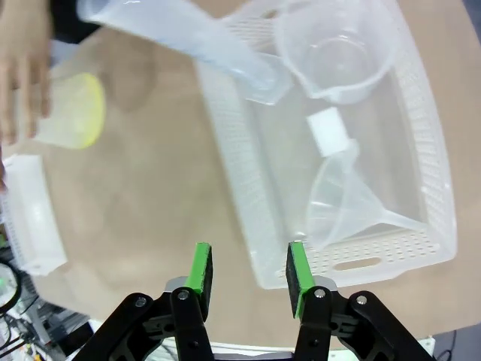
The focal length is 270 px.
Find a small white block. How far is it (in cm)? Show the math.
Location: (326, 124)
Edges: (321, 111), (337, 152)
Size in the image = √((337 - 321)² + (152 - 111)²) = 44 px
Actual size ≈ 5.1 cm
Depth = focal length · actual size / size in the image = 270 · 5.1 / 44 = 31.3 cm
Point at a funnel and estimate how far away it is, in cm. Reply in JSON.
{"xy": [343, 207], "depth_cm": 31.0}
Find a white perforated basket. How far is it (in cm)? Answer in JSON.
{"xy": [403, 250], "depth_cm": 25.1}
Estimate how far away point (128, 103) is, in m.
0.40
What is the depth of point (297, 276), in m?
0.12
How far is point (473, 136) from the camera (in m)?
0.23
